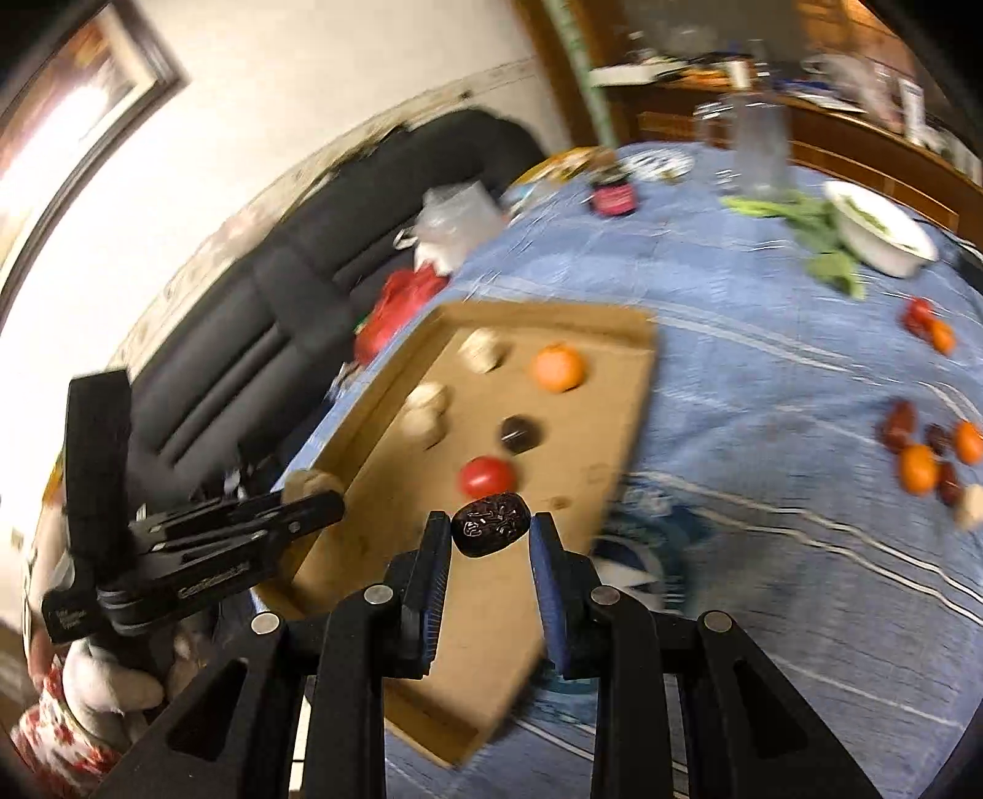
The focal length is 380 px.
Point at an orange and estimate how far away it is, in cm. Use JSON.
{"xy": [558, 364], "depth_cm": 25.9}
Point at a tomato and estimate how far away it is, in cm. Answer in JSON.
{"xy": [486, 476], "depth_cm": 22.5}
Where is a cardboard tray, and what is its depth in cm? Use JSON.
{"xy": [489, 647], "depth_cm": 18.7}
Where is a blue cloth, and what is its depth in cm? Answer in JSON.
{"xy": [762, 503], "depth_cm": 17.4}
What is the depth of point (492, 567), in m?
0.215
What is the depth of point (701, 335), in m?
0.256
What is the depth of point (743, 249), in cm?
28.9
